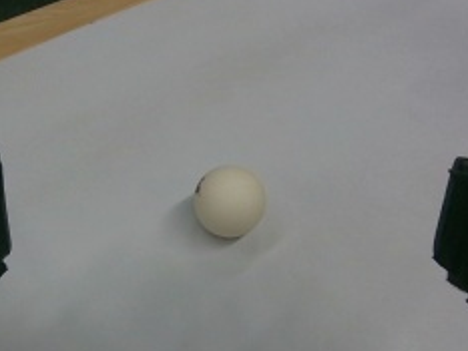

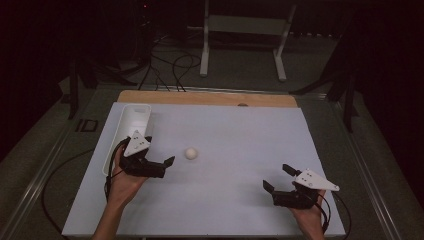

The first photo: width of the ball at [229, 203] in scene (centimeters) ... 4.0
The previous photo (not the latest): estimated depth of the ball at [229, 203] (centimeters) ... 22.8
